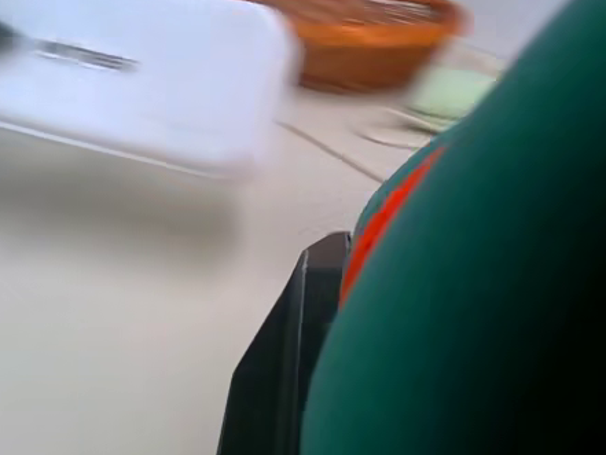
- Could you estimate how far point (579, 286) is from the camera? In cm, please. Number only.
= 5.3
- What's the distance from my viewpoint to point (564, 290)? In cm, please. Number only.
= 5.3
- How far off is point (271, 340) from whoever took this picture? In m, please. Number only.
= 0.071
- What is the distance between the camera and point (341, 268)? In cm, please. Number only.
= 8.1
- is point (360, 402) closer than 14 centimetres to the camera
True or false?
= True
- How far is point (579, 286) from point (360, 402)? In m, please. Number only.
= 0.025
